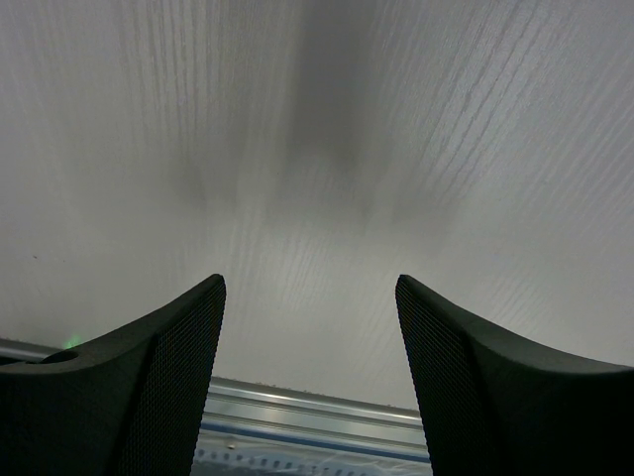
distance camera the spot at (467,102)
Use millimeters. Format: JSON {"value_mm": 136}
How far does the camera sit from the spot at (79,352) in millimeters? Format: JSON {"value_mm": 80}
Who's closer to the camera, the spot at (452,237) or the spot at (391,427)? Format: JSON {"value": "spot at (452,237)"}
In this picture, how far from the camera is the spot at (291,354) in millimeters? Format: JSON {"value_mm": 237}
